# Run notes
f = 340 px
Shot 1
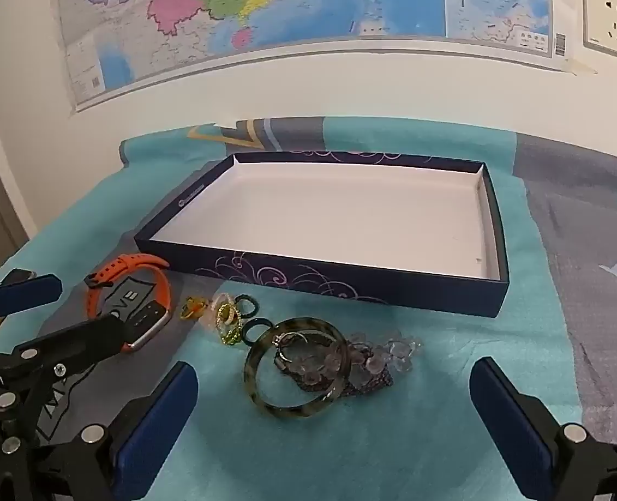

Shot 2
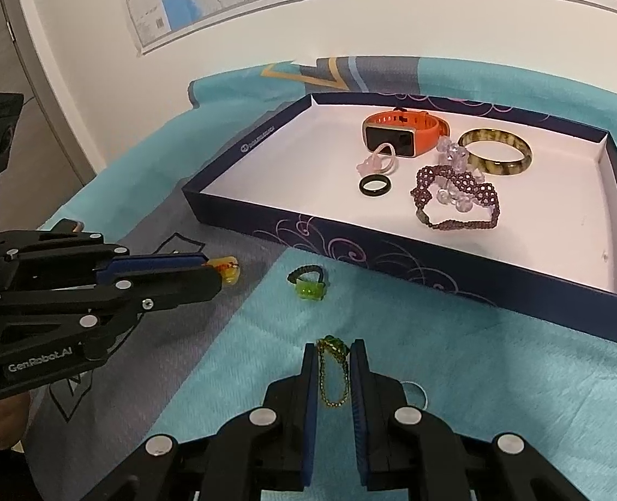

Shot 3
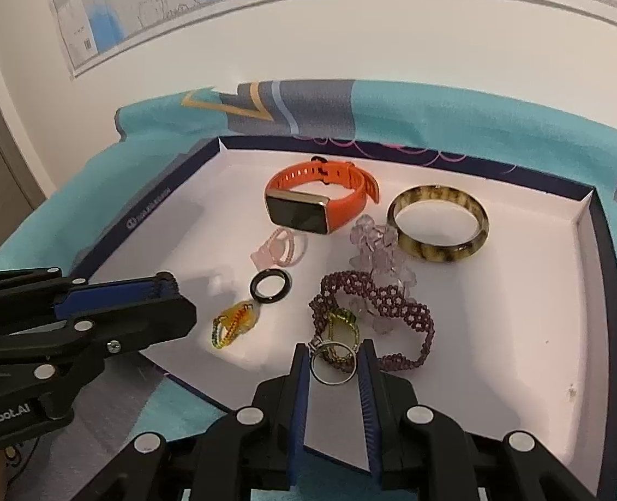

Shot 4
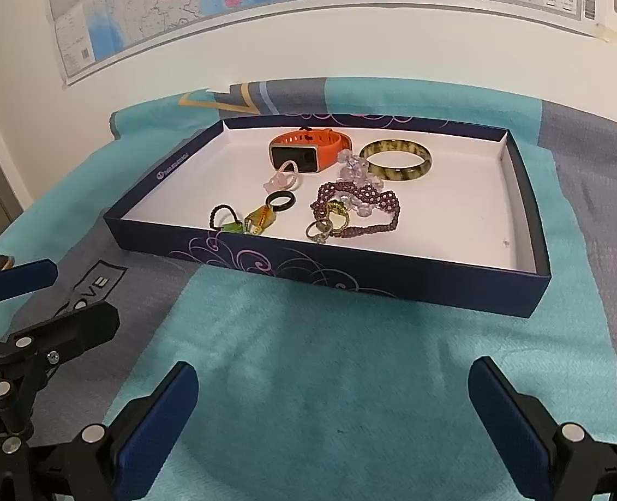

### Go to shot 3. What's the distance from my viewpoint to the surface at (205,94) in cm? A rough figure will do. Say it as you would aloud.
Thirty-seven centimetres.

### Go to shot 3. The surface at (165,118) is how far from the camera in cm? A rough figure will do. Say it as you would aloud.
Forty-two centimetres.

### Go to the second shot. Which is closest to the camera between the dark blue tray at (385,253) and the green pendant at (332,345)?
The green pendant.

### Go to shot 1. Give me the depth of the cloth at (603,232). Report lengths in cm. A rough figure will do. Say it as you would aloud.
Twenty-three centimetres.

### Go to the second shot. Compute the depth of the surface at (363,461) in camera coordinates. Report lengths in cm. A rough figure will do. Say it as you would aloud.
Seven centimetres.

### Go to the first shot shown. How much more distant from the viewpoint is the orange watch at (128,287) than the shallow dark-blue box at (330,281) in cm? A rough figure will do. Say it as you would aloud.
Five centimetres.

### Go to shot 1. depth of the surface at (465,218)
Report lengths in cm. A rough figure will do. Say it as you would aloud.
Twenty-eight centimetres.

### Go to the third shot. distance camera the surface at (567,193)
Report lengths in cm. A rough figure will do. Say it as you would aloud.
Sixteen centimetres.

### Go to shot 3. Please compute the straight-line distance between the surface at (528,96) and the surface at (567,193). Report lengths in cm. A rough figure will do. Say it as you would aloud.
Eleven centimetres.

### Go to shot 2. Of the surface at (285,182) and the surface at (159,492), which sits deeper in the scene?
The surface at (285,182).

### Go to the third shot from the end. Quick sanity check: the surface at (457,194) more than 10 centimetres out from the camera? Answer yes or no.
Yes.

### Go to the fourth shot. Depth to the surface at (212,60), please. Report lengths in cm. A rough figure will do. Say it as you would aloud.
Forty-one centimetres.

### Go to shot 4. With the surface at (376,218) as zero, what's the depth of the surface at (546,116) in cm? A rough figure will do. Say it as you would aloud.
Six centimetres.

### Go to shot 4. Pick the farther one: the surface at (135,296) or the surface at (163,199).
The surface at (163,199).

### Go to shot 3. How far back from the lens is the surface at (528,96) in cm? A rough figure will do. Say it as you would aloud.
Twenty-one centimetres.

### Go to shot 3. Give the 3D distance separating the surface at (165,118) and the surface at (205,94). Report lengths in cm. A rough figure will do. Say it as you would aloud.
Nine centimetres.

